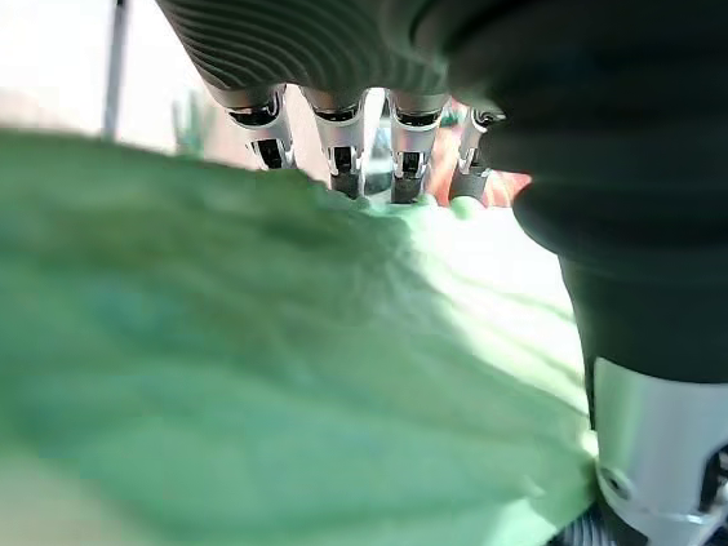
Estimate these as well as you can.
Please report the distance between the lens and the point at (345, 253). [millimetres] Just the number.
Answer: 113
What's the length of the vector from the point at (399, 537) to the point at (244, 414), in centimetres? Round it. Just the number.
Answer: 3
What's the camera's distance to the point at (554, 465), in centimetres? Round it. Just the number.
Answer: 7
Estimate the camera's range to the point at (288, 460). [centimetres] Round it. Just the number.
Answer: 7
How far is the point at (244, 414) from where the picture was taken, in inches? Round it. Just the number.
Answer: 3
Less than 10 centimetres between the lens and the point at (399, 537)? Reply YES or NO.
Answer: YES.
